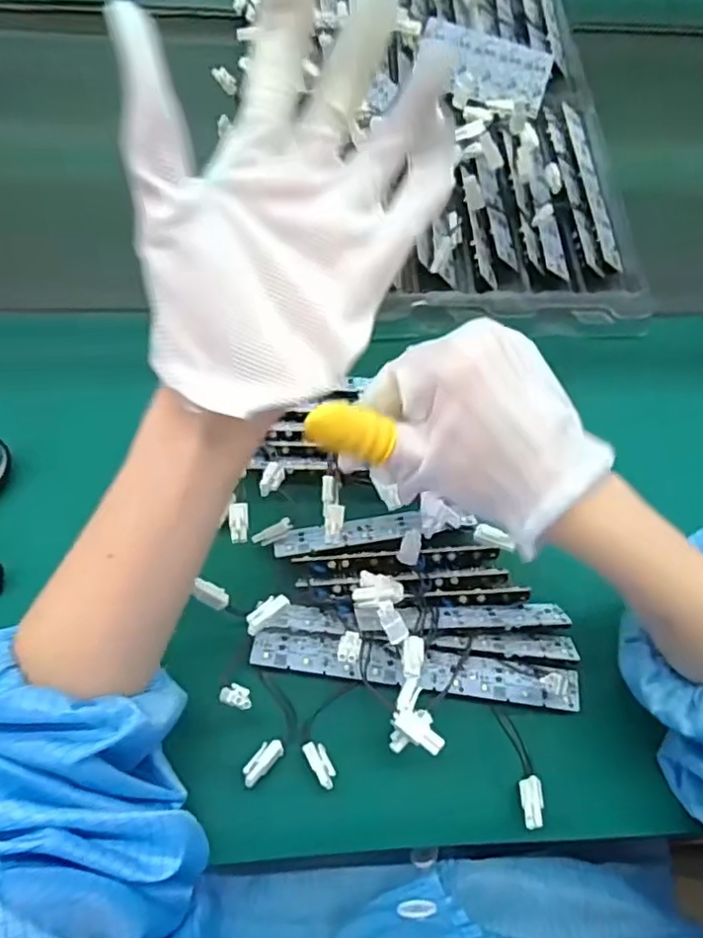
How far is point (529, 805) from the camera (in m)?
0.339
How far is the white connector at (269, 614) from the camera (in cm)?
32.1
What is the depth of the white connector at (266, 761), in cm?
33.9
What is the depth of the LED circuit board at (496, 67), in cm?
57.4
